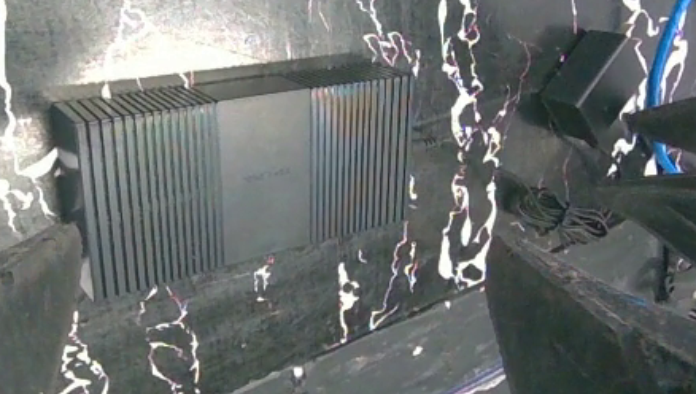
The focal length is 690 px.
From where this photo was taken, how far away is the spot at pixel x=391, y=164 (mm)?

295

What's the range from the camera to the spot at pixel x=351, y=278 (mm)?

337

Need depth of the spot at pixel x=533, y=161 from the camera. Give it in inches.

15.3

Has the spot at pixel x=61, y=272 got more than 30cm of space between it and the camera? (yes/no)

No

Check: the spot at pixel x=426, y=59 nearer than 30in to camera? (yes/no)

Yes

